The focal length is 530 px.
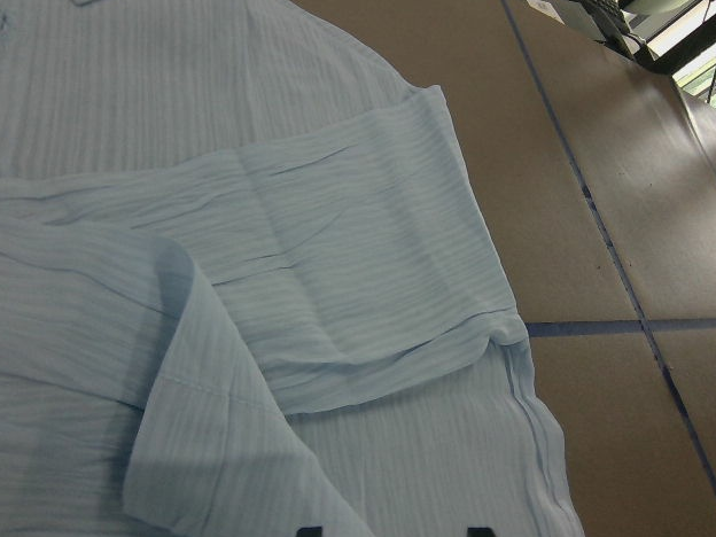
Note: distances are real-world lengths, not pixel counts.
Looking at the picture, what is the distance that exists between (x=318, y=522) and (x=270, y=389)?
54 millimetres

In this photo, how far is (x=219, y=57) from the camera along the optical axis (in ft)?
0.978

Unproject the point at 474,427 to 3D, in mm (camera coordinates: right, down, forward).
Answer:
(60, 83, 277)

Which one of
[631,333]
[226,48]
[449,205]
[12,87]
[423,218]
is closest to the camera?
[12,87]

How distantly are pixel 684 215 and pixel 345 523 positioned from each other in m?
0.580

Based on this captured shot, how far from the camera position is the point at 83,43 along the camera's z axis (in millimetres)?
252

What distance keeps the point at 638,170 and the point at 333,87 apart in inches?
16.02

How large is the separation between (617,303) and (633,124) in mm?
324

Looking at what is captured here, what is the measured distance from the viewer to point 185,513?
6.89 inches

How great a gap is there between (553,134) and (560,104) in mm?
61

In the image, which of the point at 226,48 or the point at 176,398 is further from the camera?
the point at 226,48

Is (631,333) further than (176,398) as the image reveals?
Yes

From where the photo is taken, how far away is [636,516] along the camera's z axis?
0.324 m

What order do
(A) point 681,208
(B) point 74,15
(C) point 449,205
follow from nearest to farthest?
(B) point 74,15 → (C) point 449,205 → (A) point 681,208

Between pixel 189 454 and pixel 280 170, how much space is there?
15.7 cm

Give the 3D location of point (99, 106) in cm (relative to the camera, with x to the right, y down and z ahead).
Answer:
(-11.6, -7.3, 24.0)

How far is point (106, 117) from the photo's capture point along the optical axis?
0.239m

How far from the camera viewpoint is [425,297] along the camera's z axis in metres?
0.298

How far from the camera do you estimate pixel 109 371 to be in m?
0.184

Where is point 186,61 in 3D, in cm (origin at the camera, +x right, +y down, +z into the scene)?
(-9.1, -11.0, 28.4)

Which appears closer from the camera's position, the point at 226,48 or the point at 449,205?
the point at 226,48

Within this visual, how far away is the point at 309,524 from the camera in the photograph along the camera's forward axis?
190 mm

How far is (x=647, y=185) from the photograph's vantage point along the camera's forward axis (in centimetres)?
58.3
